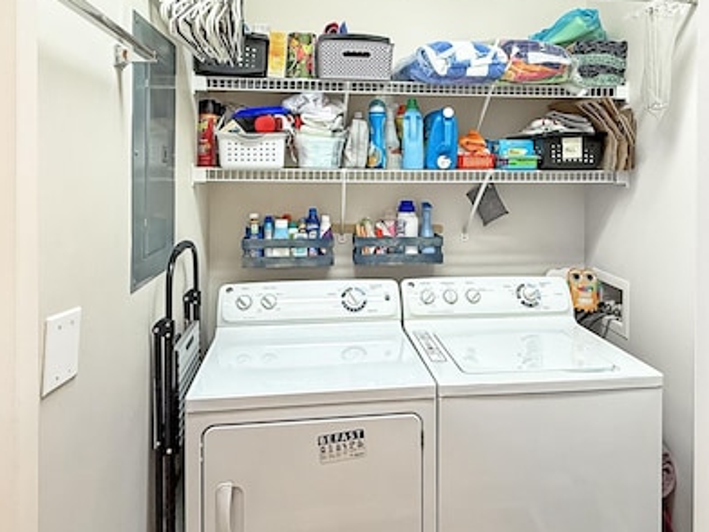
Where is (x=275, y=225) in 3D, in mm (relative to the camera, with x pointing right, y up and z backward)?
(-323, 172, -2378)

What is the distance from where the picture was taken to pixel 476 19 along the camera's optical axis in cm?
255

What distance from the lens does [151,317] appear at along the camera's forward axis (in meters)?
1.69

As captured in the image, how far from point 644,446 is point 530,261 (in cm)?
108

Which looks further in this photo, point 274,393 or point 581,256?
point 581,256

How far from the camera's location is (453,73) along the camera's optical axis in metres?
2.07

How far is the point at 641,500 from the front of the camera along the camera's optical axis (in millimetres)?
1742

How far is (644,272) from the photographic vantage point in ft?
7.22

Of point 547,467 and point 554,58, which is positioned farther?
point 554,58

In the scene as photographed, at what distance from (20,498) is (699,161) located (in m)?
0.85

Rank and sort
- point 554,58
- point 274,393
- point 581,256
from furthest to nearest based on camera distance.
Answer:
point 581,256, point 554,58, point 274,393

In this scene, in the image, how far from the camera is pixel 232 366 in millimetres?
1892

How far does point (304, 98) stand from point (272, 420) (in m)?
1.25

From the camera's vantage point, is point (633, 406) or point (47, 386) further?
point (633, 406)

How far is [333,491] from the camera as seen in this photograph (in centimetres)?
165

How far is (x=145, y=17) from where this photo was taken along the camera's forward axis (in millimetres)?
1597

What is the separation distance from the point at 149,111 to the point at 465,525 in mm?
1510

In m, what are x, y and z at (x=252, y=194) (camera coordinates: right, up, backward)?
(-0.44, 0.32, -2.52)

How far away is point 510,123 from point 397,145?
0.61 metres

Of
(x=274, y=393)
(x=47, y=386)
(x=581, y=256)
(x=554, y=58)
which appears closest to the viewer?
(x=47, y=386)

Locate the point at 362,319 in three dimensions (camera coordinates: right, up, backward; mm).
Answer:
(36, -211, -2283)

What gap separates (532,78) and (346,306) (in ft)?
3.77

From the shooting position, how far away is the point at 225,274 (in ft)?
8.27
